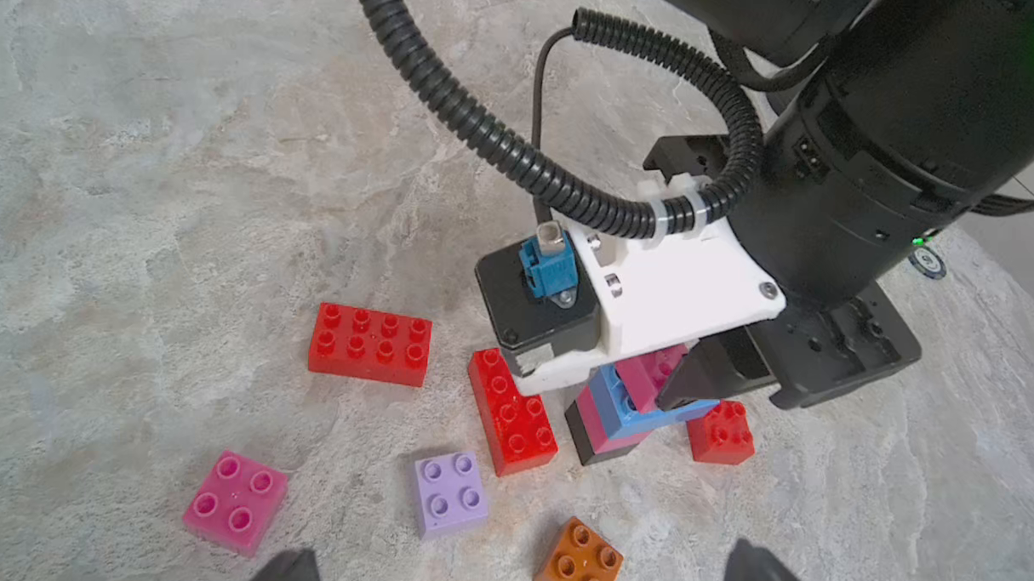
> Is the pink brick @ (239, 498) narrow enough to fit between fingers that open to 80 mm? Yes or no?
yes
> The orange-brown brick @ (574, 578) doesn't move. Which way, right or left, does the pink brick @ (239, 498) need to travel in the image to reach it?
right
